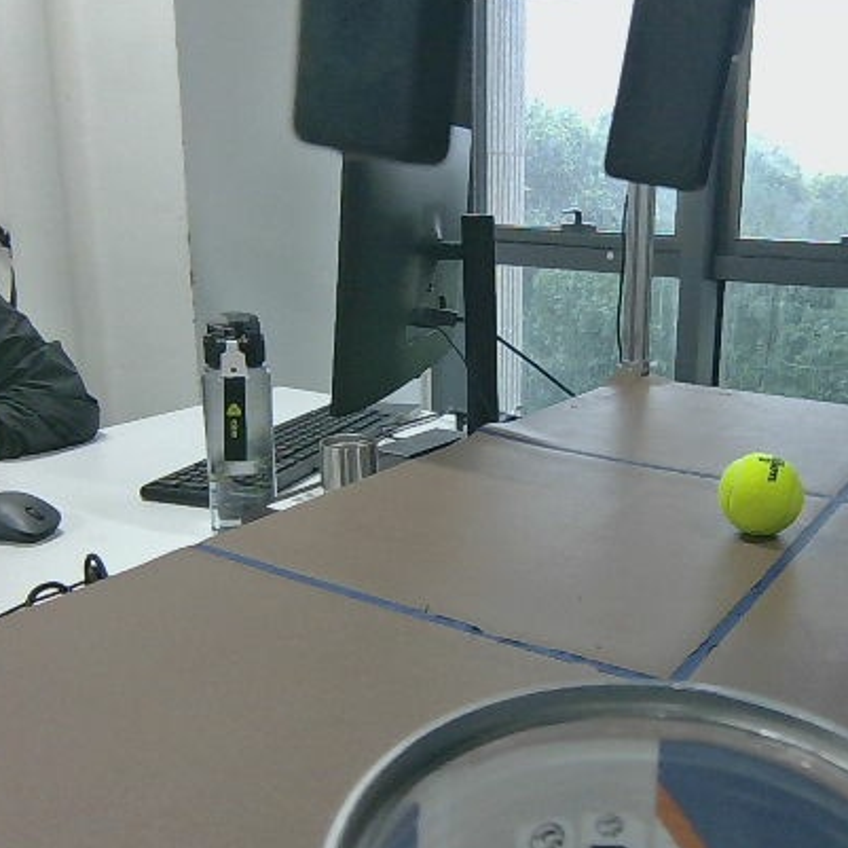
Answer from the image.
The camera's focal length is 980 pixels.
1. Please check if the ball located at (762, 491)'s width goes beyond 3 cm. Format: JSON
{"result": true}
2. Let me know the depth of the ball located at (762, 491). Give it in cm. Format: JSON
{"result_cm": 77.6}
